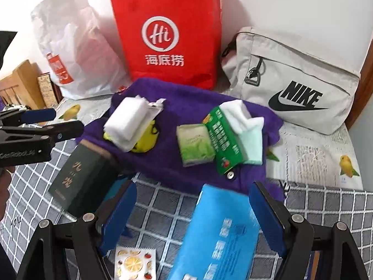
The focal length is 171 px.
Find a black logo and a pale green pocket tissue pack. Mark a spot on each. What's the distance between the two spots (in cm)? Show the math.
Black logo: pixel (293, 84), depth ≈ 29.1 cm
Pale green pocket tissue pack: pixel (195, 146), depth ≈ 28.8 cm
Difference across the image ≈ 23.5 cm
Depth difference = 29.1 − 28.8 = 0.3 cm
Distance = √(difference across the image² + depth difference²) = √(23.5² + 0.3²) = 23.5 cm
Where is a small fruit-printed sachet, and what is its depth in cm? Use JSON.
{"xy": [136, 265], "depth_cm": 18.6}
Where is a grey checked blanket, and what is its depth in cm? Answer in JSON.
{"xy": [49, 179], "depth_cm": 27.0}
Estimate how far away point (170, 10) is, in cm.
26.2
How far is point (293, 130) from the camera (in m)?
0.34
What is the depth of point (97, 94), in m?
0.40
